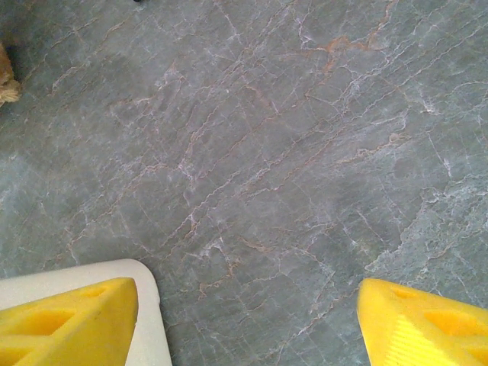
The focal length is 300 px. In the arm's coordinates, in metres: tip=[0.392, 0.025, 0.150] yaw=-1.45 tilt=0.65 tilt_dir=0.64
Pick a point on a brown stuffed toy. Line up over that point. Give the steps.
Brown stuffed toy: at (8, 91)
Spot straight below the gripper: (312, 246)
Offset right in the picture ≈ -0.314 m
Offset up in the picture ≈ 0.153 m
Picture right, in the arm's axes = (cos(yaw), sin(yaw)) = (cos(-1.45), sin(-1.45)) = (0.121, -0.993)
Picture up, in the arm's axes = (-sin(yaw), cos(yaw)) = (0.993, 0.121)
Move = offset right × picture right + offset up × picture up = -0.314 × (0.121, -0.993) + 0.153 × (0.993, 0.121) = (0.114, 0.330) m
Target = tip + move = (0.392, 0.025) + (0.114, 0.330) = (0.506, 0.355) m
Length of the move = √(0.114² + 0.330²) = 0.349 m
Lined up before moving (within 0.02 m)? 0.349 ≥ 0.02, so no
